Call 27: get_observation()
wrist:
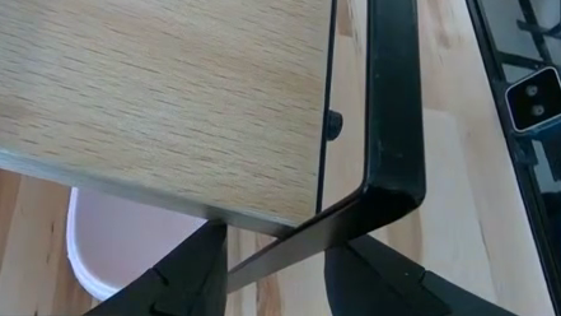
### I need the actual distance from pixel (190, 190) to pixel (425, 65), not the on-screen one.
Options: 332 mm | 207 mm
332 mm

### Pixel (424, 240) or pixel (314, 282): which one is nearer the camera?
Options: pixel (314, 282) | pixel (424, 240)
pixel (314, 282)

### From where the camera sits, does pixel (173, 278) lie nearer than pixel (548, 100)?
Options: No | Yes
Yes

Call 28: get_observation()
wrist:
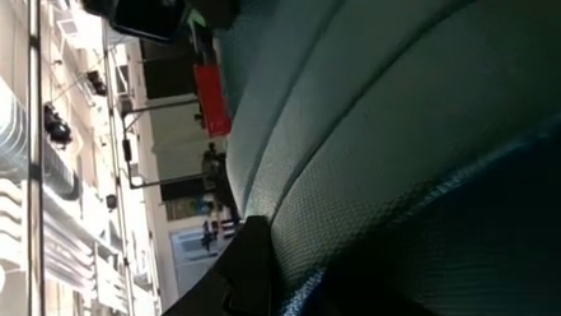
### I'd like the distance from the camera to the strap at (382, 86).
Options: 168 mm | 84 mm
84 mm

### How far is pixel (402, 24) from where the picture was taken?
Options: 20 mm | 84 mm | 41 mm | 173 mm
84 mm

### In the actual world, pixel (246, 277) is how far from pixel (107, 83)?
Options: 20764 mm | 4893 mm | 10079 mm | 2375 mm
4893 mm

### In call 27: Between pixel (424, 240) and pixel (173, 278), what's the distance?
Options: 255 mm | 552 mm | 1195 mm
255 mm

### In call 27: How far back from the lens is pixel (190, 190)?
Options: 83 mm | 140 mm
83 mm

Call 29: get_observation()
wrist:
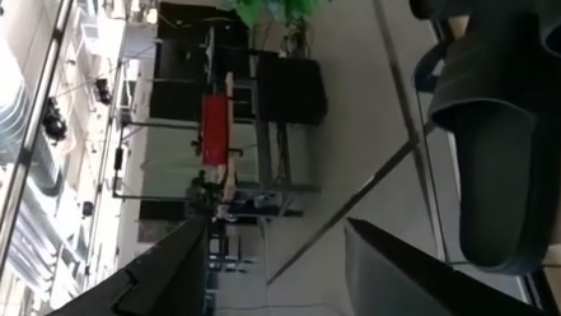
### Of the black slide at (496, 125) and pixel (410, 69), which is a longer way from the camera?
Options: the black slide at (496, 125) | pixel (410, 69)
pixel (410, 69)

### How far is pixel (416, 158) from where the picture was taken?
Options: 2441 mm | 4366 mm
2441 mm

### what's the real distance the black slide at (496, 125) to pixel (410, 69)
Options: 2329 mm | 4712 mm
2329 mm

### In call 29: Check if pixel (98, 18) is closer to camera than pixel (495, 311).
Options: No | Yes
No

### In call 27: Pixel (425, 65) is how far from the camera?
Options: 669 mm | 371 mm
371 mm

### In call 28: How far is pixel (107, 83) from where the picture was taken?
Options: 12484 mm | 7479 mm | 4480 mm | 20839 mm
4480 mm

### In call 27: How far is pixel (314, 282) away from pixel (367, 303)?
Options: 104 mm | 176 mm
176 mm

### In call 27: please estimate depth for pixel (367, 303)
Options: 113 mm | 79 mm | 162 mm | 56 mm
79 mm

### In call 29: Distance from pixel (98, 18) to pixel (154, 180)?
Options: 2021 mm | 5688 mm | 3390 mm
2021 mm

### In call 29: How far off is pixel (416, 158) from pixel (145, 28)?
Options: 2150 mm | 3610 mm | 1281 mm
3610 mm

